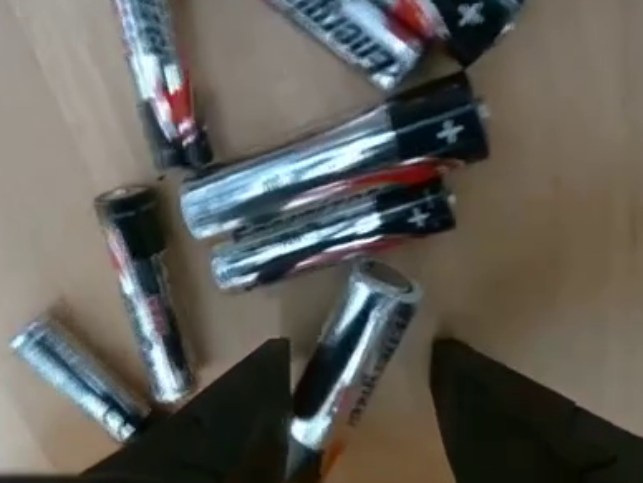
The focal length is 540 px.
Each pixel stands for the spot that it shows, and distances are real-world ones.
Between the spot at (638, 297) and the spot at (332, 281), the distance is 6 centimetres.
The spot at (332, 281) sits 10 centimetres from the camera.
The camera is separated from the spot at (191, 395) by 12 centimetres.
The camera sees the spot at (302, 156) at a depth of 9 centimetres.
